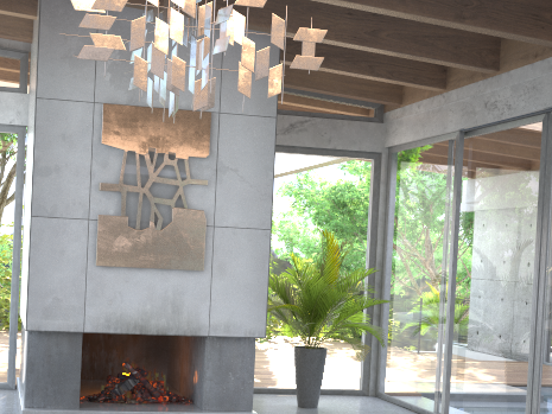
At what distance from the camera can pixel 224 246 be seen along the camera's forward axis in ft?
29.6

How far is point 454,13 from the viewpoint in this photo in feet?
25.2

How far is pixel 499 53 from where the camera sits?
9.07m

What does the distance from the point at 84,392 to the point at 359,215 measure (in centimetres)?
366

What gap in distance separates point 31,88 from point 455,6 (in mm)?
4204

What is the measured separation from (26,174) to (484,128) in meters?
4.35

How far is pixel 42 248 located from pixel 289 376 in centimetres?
374

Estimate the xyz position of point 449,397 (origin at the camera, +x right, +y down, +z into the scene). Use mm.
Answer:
(1624, 1790, 9800)

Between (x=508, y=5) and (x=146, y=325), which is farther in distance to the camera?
(x=146, y=325)

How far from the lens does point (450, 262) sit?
990cm

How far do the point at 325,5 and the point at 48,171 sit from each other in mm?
2636

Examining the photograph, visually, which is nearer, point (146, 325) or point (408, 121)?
point (146, 325)

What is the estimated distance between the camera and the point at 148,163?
884 cm

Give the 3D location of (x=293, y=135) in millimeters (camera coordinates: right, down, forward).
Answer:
(188, -757, 11395)

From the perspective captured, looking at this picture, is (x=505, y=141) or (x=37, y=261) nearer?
(x=37, y=261)

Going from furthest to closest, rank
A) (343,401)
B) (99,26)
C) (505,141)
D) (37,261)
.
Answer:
(343,401), (505,141), (37,261), (99,26)

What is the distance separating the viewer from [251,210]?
9.09 m

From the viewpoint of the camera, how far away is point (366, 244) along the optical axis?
1163 cm

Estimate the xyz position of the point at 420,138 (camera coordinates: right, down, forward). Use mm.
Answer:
(1448, -682, 10678)

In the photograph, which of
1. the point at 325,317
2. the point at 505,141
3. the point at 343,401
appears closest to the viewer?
the point at 505,141

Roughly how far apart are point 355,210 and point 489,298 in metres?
2.66

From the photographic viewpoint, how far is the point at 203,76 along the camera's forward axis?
334cm

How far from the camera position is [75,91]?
874 cm
